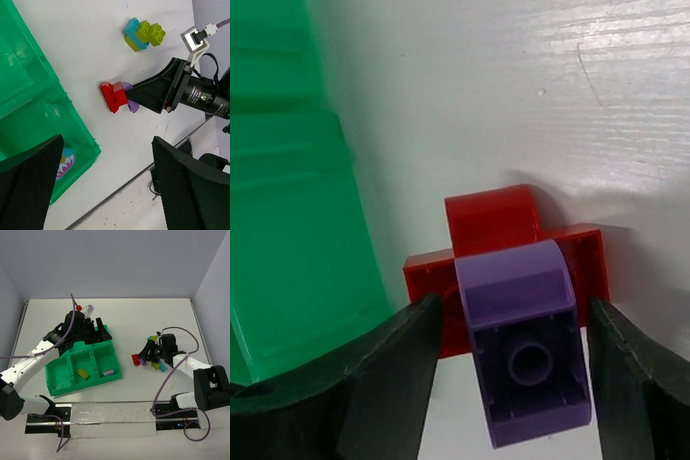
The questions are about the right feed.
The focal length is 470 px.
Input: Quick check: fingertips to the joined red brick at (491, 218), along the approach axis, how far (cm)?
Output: 2.9 centimeters in the pointing direction.
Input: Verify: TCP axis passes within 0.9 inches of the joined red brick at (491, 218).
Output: yes
